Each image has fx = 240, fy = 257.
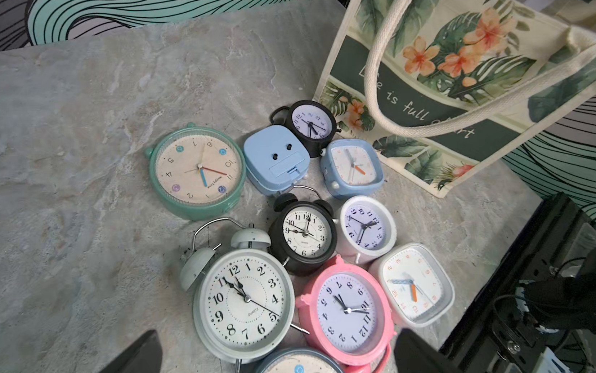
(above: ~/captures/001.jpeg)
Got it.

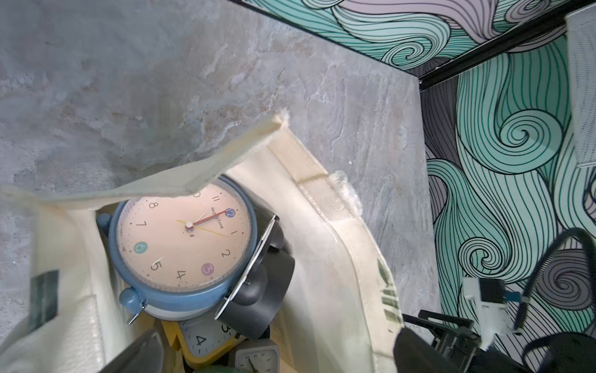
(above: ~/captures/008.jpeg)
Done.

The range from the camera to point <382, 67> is 662 mm.
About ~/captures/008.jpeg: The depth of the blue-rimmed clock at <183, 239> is 198 mm.
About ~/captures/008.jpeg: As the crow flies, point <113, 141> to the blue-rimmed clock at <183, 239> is 200 mm.
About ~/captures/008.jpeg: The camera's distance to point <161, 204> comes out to 209 mm.
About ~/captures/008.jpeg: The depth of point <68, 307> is 92 mm.
